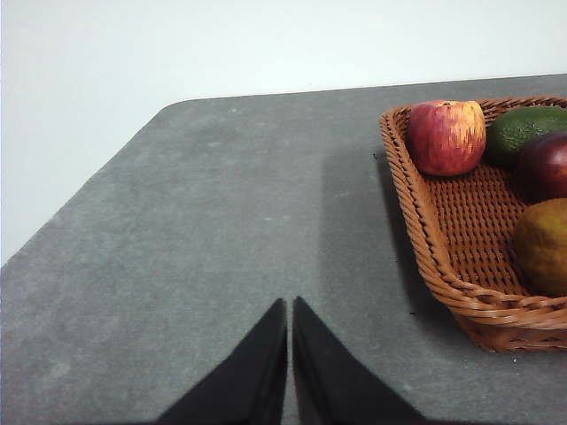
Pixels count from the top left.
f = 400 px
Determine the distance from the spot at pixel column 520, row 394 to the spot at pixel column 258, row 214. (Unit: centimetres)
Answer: About 25.0 centimeters.
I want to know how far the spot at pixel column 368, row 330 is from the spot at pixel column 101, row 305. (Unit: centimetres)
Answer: About 19.6 centimeters.
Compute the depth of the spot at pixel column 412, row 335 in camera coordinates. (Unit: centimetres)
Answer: About 25.4 centimeters.
